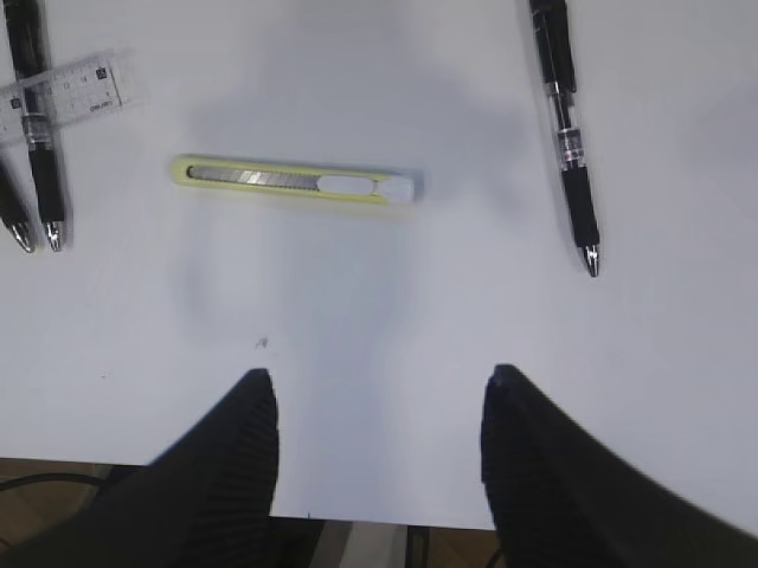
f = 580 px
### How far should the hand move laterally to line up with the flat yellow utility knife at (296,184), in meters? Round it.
0.04 m left

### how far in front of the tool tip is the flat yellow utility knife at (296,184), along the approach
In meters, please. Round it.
0.19 m

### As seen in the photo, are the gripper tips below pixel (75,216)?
yes

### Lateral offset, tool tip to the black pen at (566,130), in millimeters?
95 mm right

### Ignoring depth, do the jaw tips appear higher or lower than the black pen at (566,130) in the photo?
lower

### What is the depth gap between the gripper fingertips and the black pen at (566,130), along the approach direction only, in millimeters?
177 mm

